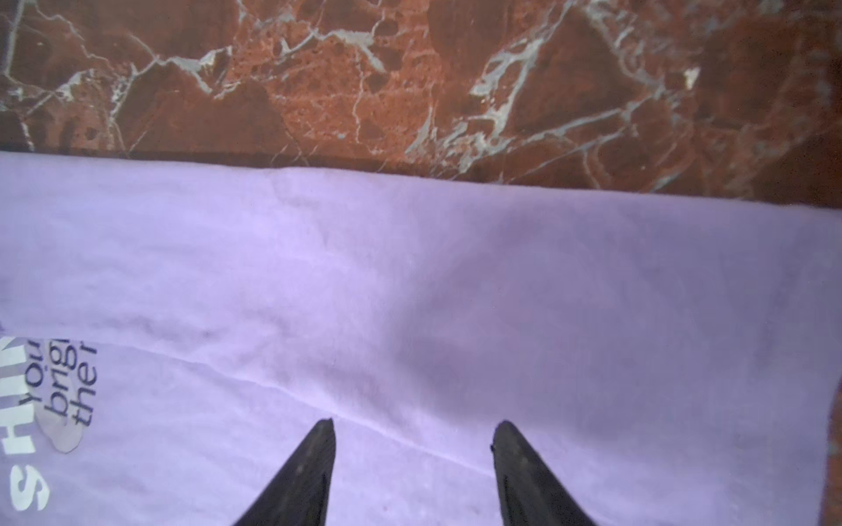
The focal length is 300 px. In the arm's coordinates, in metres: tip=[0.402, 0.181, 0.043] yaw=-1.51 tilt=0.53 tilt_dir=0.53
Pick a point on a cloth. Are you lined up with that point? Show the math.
Cloth: at (270, 300)
Going straight down, the gripper lands at: (424, 396)
Gap right in the picture ≈ -0.070 m
Gap up in the picture ≈ 0.035 m
Picture right, in the arm's axes = (cos(yaw), sin(yaw)) = (cos(-1.51), sin(-1.51)) = (0.061, -0.998)
Picture up, in the arm's axes = (-sin(yaw), cos(yaw)) = (0.998, 0.061)
Move = gap right * picture right + gap up * picture up = -0.070 * (0.061, -0.998) + 0.035 * (0.998, 0.061) = (0.031, 0.072) m
Target = tip + move = (0.402, 0.181) + (0.031, 0.072) = (0.433, 0.253) m
Distance to move = sqrt(0.031^2 + 0.072^2) = 0.078 m
Lined up (within 0.02 m)? 0.078 >= 0.02, so no
